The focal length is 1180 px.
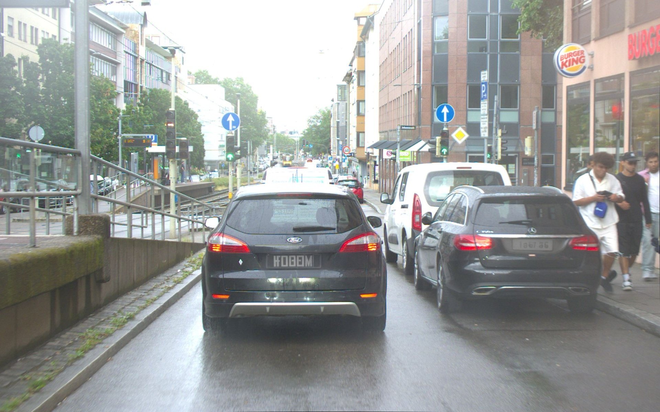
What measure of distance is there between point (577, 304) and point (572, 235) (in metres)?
1.10

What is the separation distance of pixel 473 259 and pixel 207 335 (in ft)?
10.8

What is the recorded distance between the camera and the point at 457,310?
1296 centimetres

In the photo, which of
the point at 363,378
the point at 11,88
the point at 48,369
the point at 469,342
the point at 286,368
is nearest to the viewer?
the point at 48,369

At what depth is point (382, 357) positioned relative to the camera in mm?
10473

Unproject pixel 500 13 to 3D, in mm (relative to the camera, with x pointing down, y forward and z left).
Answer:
(-8917, 56191, -8238)

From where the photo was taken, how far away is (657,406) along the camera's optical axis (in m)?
8.15

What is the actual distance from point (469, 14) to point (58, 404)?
165 ft

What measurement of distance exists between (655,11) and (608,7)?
11.1 ft

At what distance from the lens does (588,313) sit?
41.8 feet

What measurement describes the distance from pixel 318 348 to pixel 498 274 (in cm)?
295

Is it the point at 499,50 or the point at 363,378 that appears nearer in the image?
the point at 363,378

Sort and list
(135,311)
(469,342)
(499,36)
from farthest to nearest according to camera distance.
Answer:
(499,36) > (135,311) > (469,342)

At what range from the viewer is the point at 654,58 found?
1843 cm

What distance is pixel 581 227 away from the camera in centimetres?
1255

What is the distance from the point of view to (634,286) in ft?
48.6

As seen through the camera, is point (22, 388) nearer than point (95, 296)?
Yes

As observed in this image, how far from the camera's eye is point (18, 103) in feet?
224

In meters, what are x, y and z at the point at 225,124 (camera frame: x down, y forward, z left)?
(-2.45, 37.41, 3.24)

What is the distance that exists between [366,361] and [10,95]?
61099 millimetres

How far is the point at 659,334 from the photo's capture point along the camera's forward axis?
38.2 ft

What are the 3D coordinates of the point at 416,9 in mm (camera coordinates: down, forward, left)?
(-11353, 69714, -5216)

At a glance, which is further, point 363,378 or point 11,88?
point 11,88
